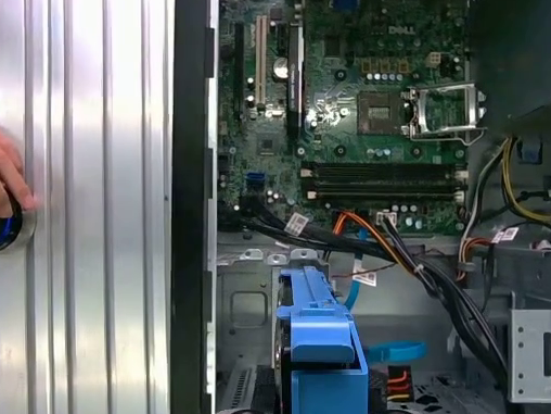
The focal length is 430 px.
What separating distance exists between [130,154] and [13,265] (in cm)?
16.3

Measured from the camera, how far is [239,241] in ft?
1.394

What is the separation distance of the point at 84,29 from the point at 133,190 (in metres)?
0.172

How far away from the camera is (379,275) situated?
0.432 metres

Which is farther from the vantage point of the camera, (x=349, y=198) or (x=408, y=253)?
(x=349, y=198)

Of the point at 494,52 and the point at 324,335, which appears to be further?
the point at 494,52

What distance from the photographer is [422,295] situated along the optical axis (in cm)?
43.1

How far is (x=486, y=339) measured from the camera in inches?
12.42

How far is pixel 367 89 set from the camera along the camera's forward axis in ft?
1.395

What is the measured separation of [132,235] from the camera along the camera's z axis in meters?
0.438

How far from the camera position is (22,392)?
1.413ft

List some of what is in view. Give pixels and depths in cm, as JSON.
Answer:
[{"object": "ribbed table", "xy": [95, 285], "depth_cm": 43.6}]

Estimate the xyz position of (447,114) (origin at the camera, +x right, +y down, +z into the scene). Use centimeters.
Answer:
(16.9, -9.1, 42.1)

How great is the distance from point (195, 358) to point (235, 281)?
173mm

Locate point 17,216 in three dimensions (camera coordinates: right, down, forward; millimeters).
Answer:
(-247, 10, 417)

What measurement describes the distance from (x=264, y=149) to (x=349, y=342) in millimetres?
324

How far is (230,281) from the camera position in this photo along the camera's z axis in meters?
0.429

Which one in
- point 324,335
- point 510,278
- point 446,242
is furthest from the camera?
point 446,242
